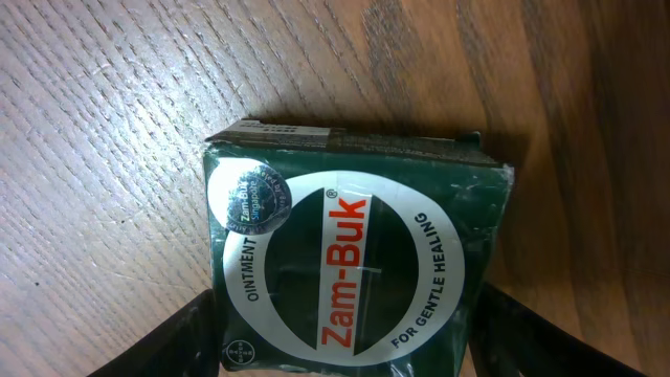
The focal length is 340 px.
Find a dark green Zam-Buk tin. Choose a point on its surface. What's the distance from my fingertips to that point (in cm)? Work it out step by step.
Where the fingertips would meet: pixel (331, 311), depth ≈ 9.5 cm
Dark green Zam-Buk tin: pixel (354, 216), depth ≈ 6.9 cm
Forward = object depth − fingertip depth = 6.9 − 9.5 = -2.6 cm
Right of the fingertips ≈ 0.5 cm
Down from the fingertips ≈ -2.9 cm
Distance = √(forward² + right² + down²) = √((-2.6)² + 0.5² + (-2.9)²) = 3.9 cm
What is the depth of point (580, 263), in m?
0.099
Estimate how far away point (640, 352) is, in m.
0.110
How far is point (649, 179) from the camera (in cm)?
8.8
